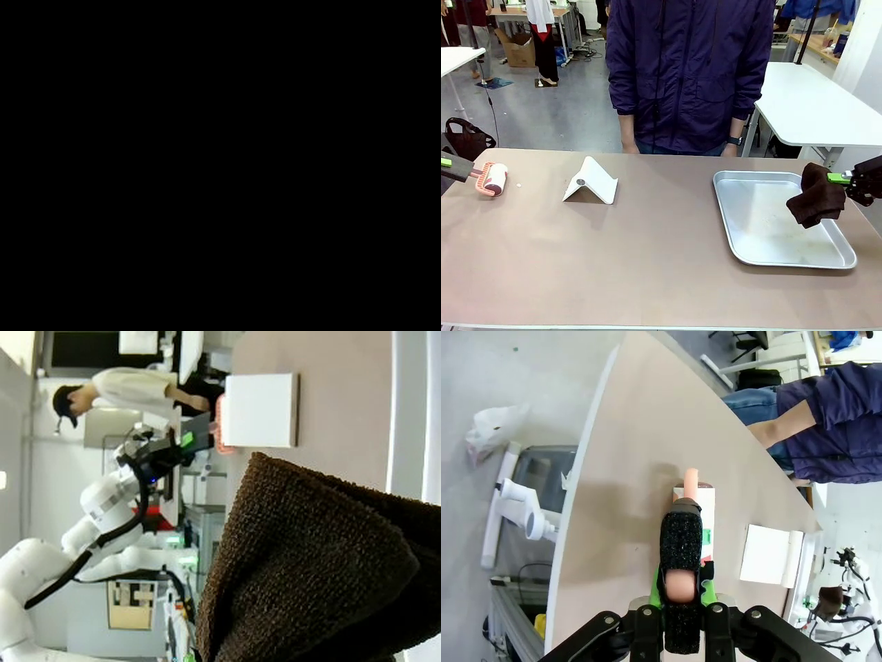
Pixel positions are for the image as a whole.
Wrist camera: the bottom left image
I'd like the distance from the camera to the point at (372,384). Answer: It's 1.5ft away.
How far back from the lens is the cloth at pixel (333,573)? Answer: About 0.4ft.
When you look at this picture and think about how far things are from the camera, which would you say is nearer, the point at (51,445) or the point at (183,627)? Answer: Should be the point at (183,627).
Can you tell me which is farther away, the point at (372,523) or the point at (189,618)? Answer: The point at (189,618) is deeper.
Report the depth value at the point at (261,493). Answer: Depth: 0.4ft.
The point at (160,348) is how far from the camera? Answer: Roughly 16.8ft from the viewpoint.
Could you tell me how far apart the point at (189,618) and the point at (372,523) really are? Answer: Approximately 8.1ft.
